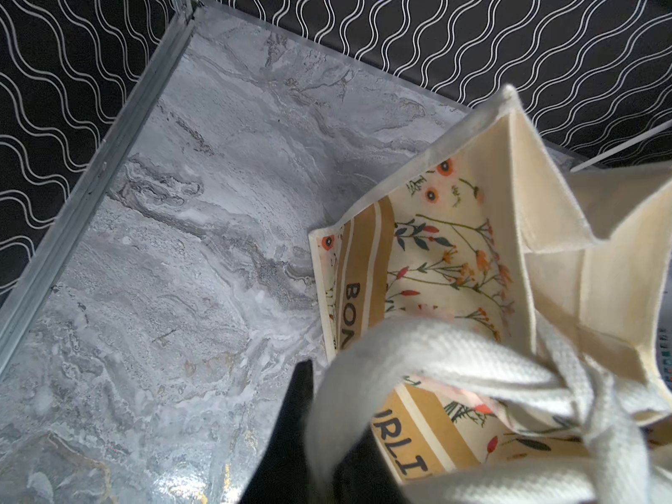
camera to pixel (14,360) distance pls
I need it in mm.
Answer:
288
In this picture, how far from the camera is pixel (97,173)? I need it in mm.
Answer:
372
Pixel (29,308) closer than 200 millimeters to the lens? Write 1 for yes and 0 for no.
Answer:
0
Is it pixel (15,240) or pixel (45,24) that's farther from the camera?
Answer:
pixel (15,240)
Along the viewing direction, how far away is pixel (165,388)? I need it in mm.
Answer:
318
How far back from the lens is pixel (212,253)? I need it in mm.
Answer:
364
